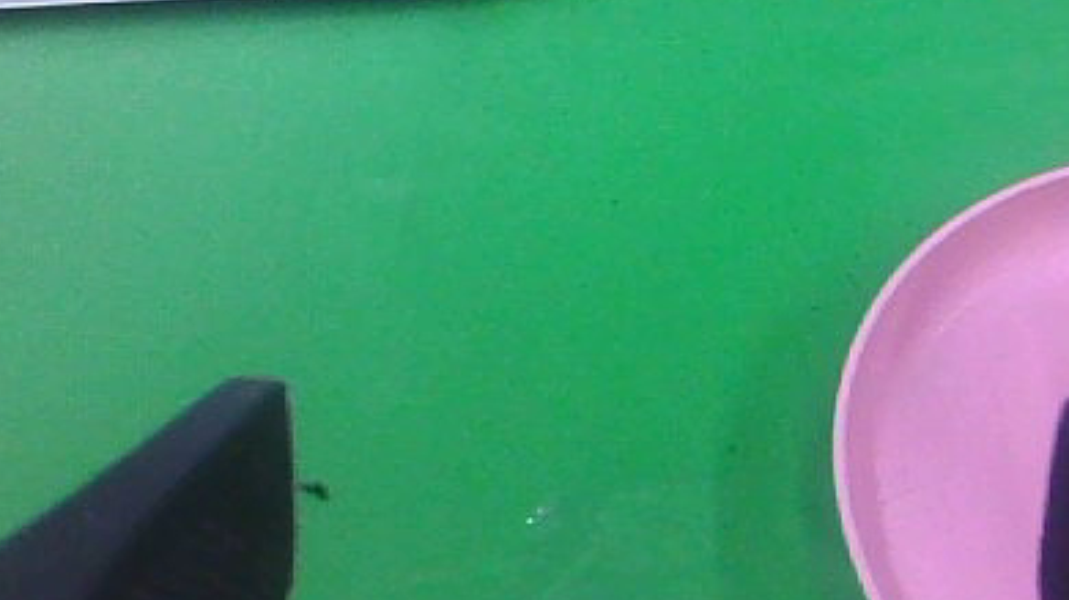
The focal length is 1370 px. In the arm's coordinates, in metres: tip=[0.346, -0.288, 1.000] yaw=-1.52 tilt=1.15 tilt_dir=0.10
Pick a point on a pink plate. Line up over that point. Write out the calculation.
Pink plate: at (982, 428)
Where the gripper would land: below the picture
Gap right in the picture: about 0.064 m
Gap up in the picture: about 0.148 m
Picture right, in the arm's axes = (cos(yaw), sin(yaw)) = (cos(-1.52), sin(-1.52)) = (0.051, -0.999)
Picture up, in the arm's axes = (-sin(yaw), cos(yaw)) = (0.999, 0.051)
Move = gap right * picture right + gap up * picture up = 0.064 * (0.051, -0.999) + 0.148 * (0.999, 0.051) = (0.151, -0.056) m
Goal = tip + move = (0.346, -0.288) + (0.151, -0.056) = (0.497, -0.344) m
Length of the move = sqrt(0.151^2 + (-0.056)^2) = 0.161 m
Lined up before moving (within 0.02 m)? 0.161 >= 0.02, so no
